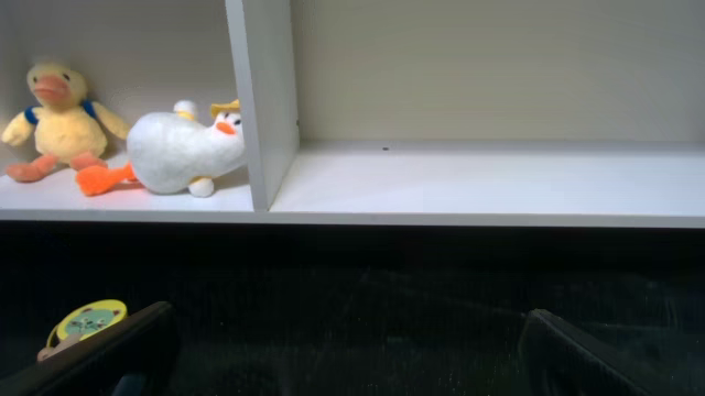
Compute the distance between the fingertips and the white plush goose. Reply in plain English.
I'd put it at 28.8 cm.
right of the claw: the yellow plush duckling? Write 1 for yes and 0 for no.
0
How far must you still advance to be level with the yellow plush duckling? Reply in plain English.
30.2 cm forward.
